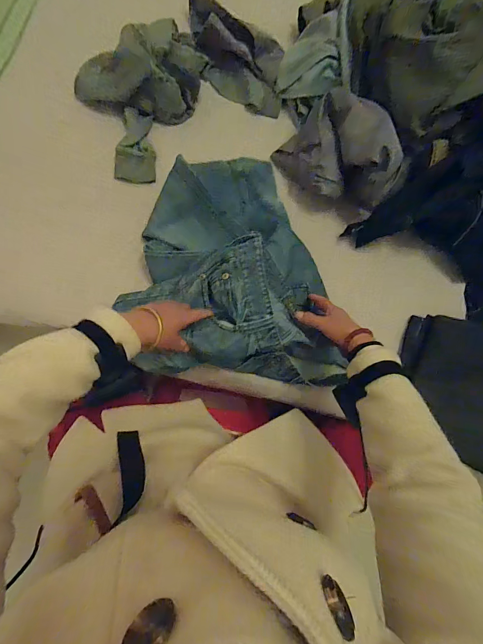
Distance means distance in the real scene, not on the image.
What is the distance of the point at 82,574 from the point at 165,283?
0.446m

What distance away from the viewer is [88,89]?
0.597m

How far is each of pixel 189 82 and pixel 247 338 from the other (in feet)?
1.667

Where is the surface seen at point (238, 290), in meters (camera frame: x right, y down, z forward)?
(-0.005, -0.052, 0.519)

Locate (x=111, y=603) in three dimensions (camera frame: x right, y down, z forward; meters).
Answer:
(-0.070, 0.151, 0.168)

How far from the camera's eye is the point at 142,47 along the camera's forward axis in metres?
0.535

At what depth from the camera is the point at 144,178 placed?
62.4cm

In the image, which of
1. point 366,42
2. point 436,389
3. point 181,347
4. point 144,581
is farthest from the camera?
point 436,389

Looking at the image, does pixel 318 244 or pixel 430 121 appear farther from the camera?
pixel 318 244

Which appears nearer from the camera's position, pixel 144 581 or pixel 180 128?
pixel 144 581

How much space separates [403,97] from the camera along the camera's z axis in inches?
20.95

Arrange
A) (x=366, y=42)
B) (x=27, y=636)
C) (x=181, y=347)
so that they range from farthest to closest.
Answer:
1. (x=366, y=42)
2. (x=181, y=347)
3. (x=27, y=636)

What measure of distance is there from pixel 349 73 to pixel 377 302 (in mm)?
443

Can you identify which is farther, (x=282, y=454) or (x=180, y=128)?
(x=180, y=128)

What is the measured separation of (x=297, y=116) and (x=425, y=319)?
51.6 centimetres

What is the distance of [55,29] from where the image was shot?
2.006 ft

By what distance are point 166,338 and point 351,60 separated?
613 mm

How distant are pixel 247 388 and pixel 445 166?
54.7 cm

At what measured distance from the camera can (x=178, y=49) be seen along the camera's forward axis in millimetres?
559

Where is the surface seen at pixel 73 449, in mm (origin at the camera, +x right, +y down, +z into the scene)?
(-262, 199, 487)

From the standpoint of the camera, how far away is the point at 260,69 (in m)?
0.662

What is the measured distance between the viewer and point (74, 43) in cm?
62.4

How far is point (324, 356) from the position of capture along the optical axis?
605 millimetres
